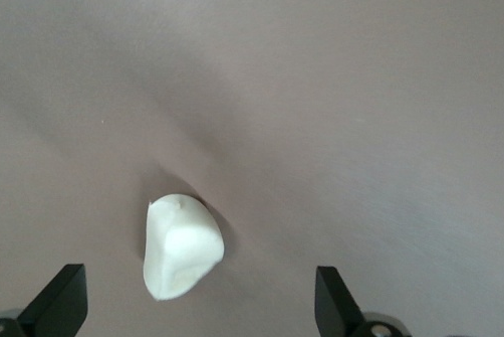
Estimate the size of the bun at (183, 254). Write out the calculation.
Actual size: about 6.3 cm
Opposite edges: (183, 194), (183, 294)
Size in pixels = 294 - 194 = 100 px
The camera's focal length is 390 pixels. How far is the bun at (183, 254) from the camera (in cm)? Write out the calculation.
Depth = focal length * actual size / size in pixels = 390 * 6.3 / 100 = 24.6 cm
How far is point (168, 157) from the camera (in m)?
0.243
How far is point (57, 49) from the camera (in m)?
0.233
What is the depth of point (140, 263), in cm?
25.8
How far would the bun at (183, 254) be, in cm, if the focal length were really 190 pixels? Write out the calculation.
Depth = focal length * actual size / size in pixels = 190 * 6.3 / 100 = 12.0 cm
